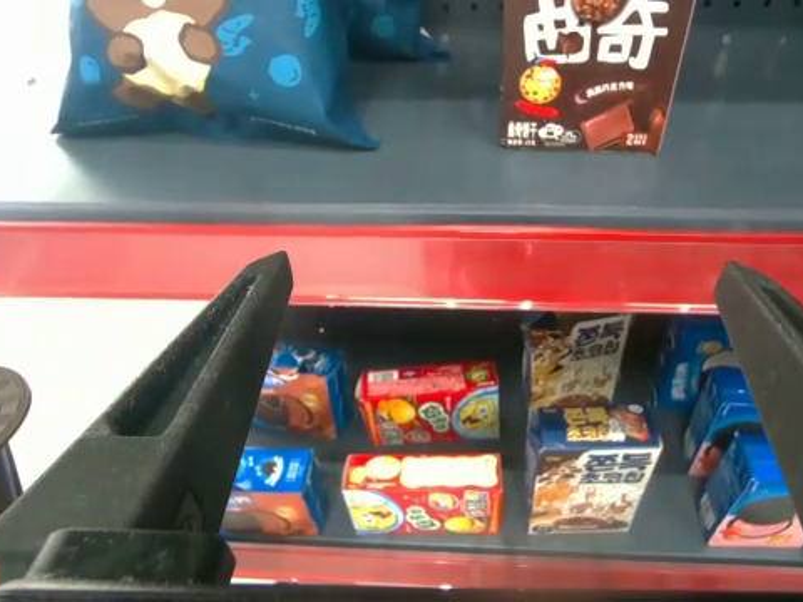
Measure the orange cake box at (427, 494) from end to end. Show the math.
True size ≈ 15.3 cm
Edge pixels: (343, 494), (502, 494)
Apparent size = 502 − 343 = 159 px
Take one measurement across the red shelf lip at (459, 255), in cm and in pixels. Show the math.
True size ≈ 4.1 cm
Edge pixels: (459, 306), (460, 226)
Apparent size = √((460 − 459)² + (306 − 226)²) = 80 px
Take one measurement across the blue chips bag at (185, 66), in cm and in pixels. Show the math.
True size ≈ 15.1 cm
Edge pixels: (72, 61), (341, 74)
Apparent size = √((341 − 72)² + (74 − 61)²) = 269 px
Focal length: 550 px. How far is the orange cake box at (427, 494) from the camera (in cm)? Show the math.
Distance from the camera = focal length × true size / apparent size = 550 × 15.3 / 159 = 52.9 cm
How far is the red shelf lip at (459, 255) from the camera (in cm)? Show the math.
Distance from the camera = focal length × true size / apparent size = 550 × 4.1 / 80 = 28.2 cm
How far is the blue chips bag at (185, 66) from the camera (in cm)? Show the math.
Distance from the camera = focal length × true size / apparent size = 550 × 15.1 / 269 = 30.9 cm
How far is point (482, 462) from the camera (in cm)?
54.6
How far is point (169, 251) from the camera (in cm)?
29.3
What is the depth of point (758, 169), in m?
0.299
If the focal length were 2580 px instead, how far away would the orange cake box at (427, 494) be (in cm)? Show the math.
Distance from the camera = focal length × true size / apparent size = 2580 × 15.3 / 159 = 248.3 cm
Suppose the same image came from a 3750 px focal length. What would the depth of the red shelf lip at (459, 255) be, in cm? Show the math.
Distance from the camera = focal length × true size / apparent size = 3750 × 4.1 / 80 = 192.2 cm
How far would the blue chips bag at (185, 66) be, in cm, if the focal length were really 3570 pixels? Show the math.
Distance from the camera = focal length × true size / apparent size = 3570 × 15.1 / 269 = 200.4 cm
